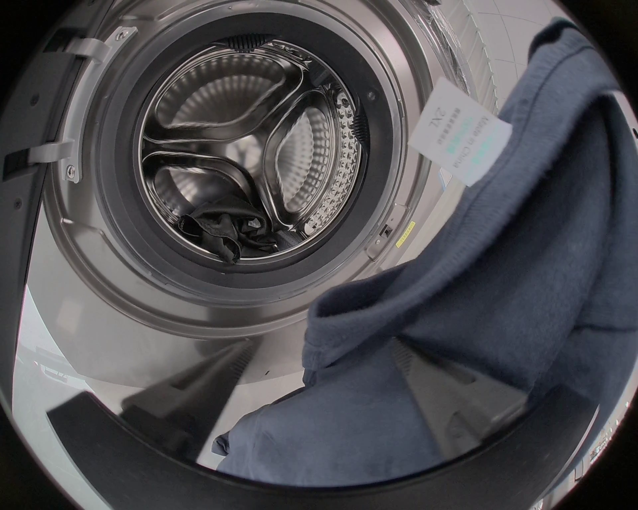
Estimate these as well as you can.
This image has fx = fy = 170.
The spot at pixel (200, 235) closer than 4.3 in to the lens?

No

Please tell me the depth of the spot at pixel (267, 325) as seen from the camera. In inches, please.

9.6

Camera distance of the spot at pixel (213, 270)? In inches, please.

7.8

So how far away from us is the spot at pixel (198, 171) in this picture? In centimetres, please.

31.8

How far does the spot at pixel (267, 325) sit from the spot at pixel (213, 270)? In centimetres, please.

11.3

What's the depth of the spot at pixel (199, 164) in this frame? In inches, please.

12.2

